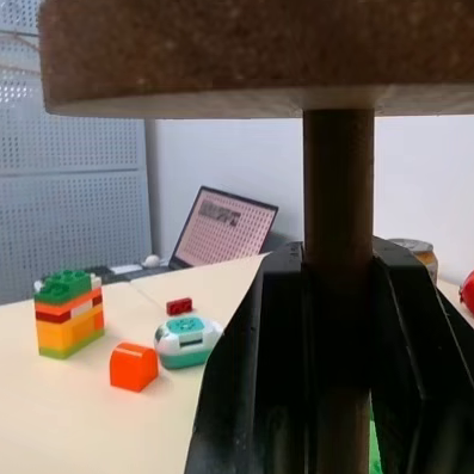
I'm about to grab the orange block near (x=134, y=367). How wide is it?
4.4 cm
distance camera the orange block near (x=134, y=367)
44.8 cm
